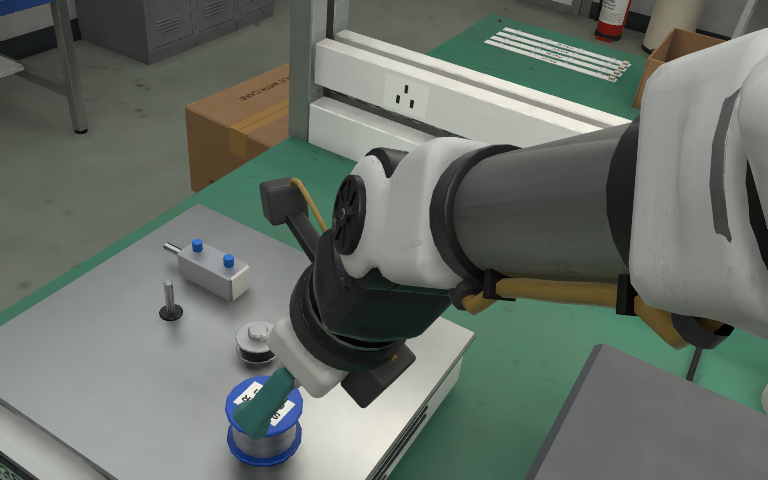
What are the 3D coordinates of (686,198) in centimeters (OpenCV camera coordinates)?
(5.9, -0.8, 14.0)

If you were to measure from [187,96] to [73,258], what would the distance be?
112.1 centimetres

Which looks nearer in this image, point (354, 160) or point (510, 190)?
point (510, 190)

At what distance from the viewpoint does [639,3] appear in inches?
163.51

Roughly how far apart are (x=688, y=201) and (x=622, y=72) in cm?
148.9

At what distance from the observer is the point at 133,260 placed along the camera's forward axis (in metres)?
0.736

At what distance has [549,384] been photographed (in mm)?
779

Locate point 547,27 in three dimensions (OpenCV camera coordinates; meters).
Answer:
(0.945, -1.228, 4.135)

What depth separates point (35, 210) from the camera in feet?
7.514

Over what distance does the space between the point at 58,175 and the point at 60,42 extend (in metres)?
0.465

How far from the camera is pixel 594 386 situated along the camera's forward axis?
0.598 meters

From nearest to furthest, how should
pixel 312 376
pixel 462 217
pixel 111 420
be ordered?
1. pixel 462 217
2. pixel 312 376
3. pixel 111 420

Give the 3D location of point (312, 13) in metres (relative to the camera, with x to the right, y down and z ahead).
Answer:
(-0.103, -0.325, 1.026)

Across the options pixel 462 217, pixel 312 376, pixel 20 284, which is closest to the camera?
pixel 462 217

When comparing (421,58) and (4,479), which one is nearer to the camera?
(4,479)

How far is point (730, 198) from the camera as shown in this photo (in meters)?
0.131

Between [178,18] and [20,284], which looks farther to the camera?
[178,18]

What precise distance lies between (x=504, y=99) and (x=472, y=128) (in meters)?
0.059

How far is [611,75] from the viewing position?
1.498m

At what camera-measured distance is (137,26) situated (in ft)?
10.307

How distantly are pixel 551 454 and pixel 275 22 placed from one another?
358.3 centimetres

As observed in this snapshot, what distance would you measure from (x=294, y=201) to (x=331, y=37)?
0.733m

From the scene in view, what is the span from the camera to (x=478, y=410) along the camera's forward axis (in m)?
0.740
